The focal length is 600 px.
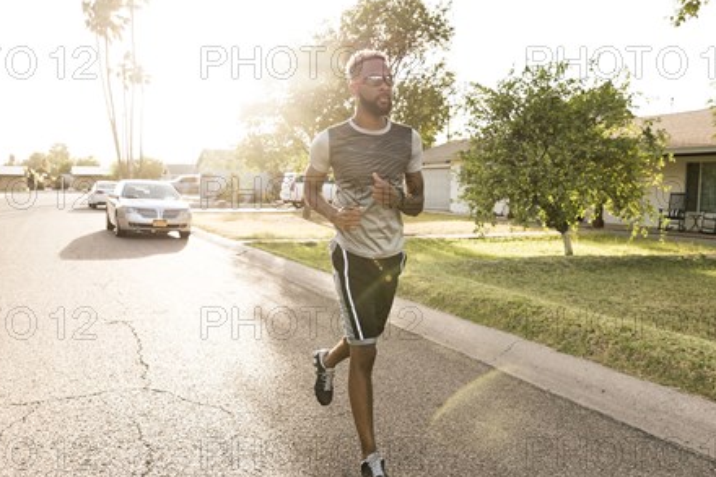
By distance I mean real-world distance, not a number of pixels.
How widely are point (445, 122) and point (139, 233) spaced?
22695 millimetres

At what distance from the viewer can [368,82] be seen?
3.18 metres

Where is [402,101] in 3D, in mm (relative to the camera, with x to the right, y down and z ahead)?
(2634, -8026, 35073)

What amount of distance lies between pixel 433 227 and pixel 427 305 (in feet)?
50.3

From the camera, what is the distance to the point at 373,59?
3211mm

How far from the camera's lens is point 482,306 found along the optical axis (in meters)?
6.66

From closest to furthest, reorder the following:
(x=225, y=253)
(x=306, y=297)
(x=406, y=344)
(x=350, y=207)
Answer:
(x=350, y=207) < (x=406, y=344) < (x=306, y=297) < (x=225, y=253)

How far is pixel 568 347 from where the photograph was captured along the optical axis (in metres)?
5.28

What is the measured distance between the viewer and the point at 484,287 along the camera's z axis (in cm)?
770

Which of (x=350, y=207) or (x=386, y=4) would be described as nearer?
(x=350, y=207)

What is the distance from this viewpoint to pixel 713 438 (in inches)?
140

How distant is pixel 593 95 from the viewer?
36.6 ft

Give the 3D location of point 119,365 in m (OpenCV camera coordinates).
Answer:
(-2.01, 1.07, 5.05)

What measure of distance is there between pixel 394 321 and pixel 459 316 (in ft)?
2.40

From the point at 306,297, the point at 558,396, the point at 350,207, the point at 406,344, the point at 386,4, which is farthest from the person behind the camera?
the point at 386,4

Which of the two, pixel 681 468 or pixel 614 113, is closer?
pixel 681 468

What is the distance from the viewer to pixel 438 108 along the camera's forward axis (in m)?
35.7

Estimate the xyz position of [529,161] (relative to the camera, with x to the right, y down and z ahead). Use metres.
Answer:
(3.22, -1.44, 11.19)

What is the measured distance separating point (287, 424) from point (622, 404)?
7.59 feet

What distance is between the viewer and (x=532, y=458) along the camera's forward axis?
336 centimetres

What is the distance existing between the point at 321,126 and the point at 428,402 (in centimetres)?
3315

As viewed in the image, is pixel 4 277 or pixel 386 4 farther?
pixel 386 4

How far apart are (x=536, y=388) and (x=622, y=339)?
3.65ft
